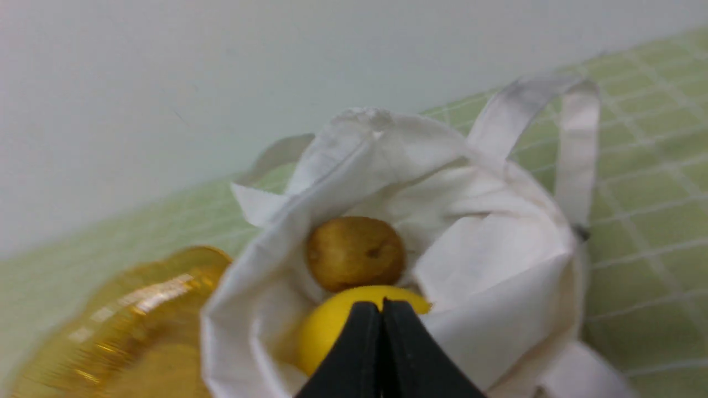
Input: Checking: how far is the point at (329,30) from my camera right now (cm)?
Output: 53.6
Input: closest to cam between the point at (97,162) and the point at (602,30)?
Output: point at (602,30)
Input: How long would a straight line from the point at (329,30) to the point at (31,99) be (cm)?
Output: 35.1
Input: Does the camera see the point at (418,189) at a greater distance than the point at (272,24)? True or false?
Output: false
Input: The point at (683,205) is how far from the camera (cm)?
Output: 33.3
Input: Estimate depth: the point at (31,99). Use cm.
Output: 57.5
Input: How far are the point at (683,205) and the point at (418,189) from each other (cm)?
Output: 17.5
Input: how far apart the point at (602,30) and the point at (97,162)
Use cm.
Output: 61.4
